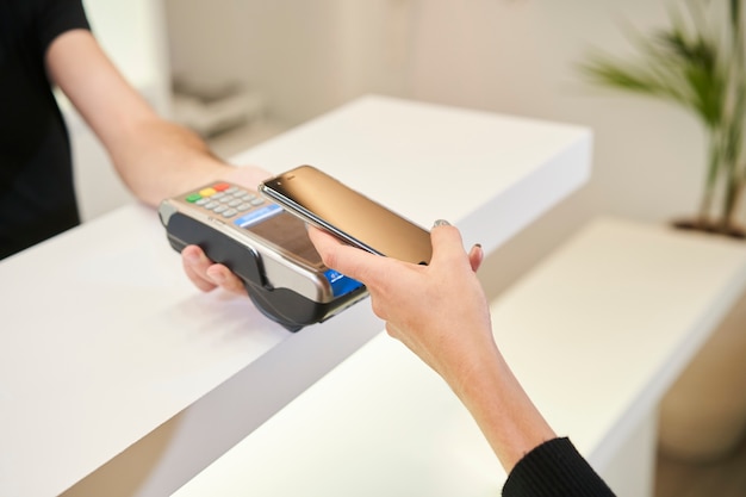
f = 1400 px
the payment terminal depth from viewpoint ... 1043 millimetres
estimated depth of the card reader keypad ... 1126 millimetres
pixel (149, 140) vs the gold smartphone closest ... the gold smartphone
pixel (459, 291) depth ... 936 millimetres
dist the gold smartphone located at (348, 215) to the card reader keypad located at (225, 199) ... 145 millimetres
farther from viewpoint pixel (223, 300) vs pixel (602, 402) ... pixel (602, 402)
